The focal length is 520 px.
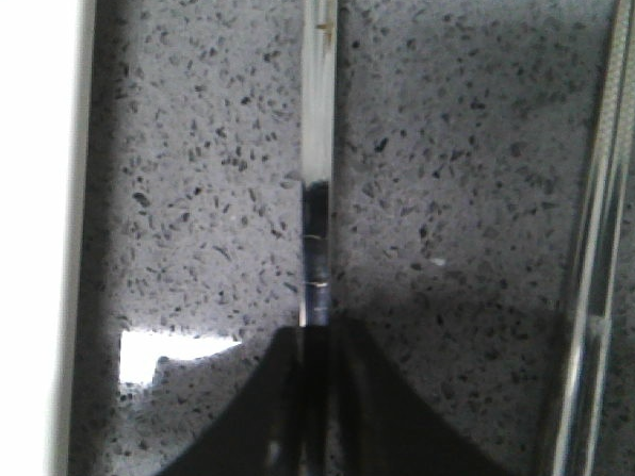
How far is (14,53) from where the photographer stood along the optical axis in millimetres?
132

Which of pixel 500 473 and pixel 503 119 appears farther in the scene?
pixel 503 119

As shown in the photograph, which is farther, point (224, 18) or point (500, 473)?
point (224, 18)

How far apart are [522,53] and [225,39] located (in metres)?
0.072

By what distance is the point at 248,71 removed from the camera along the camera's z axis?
13.0 cm

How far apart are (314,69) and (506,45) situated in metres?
0.046

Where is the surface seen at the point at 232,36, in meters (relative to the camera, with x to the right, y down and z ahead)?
(-0.021, -0.050, 0.130)

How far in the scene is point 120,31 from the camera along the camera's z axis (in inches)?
5.20

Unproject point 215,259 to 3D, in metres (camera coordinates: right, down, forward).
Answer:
(-0.025, 0.005, 0.130)

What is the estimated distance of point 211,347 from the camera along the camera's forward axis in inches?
5.12

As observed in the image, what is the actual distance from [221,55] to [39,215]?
0.199 feet

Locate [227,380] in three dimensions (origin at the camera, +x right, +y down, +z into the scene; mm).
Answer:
(-22, 35, 130)

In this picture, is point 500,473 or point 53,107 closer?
point 500,473

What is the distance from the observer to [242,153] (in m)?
0.130

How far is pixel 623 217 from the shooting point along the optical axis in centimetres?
12.3

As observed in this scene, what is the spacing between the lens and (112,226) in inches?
5.20

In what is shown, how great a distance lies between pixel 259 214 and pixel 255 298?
0.068 feet

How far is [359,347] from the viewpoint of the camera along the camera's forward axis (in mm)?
100

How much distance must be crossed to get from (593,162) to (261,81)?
0.081 meters

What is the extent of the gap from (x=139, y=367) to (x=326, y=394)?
0.158 ft

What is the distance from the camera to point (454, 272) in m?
0.126
